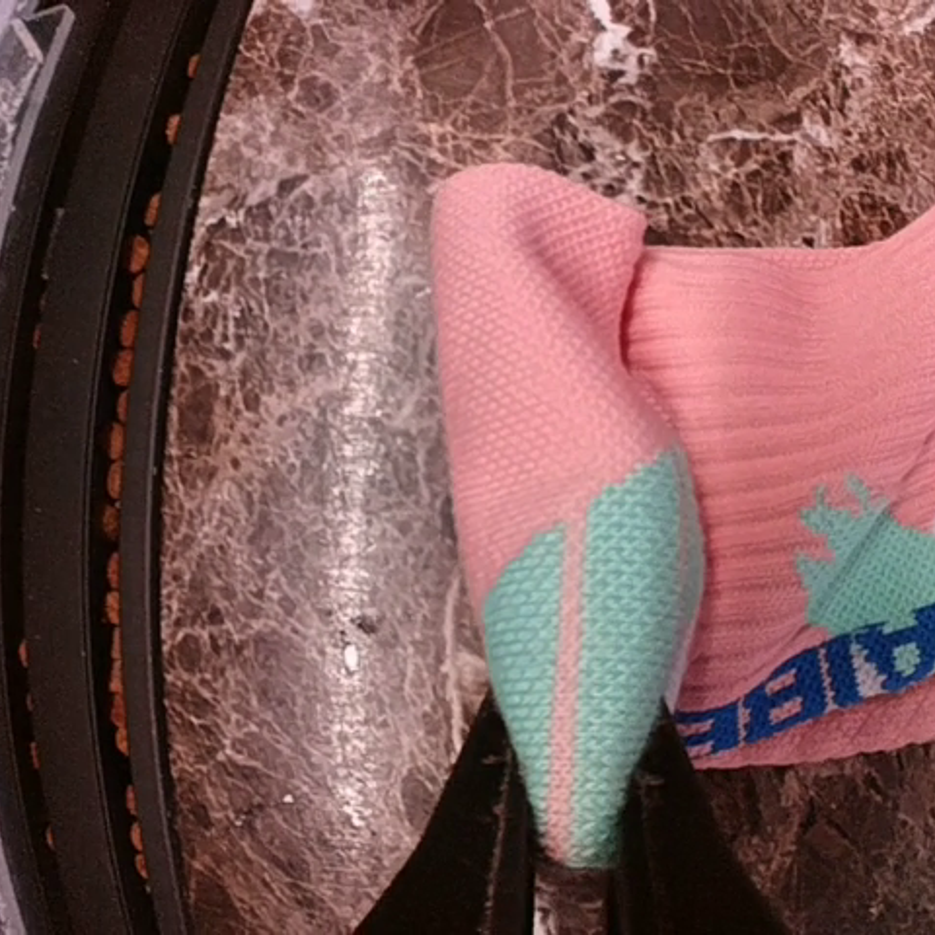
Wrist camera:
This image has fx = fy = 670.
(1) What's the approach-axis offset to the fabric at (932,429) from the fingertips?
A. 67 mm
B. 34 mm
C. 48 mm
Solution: B. 34 mm
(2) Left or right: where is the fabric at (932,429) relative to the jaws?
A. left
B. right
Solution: B. right
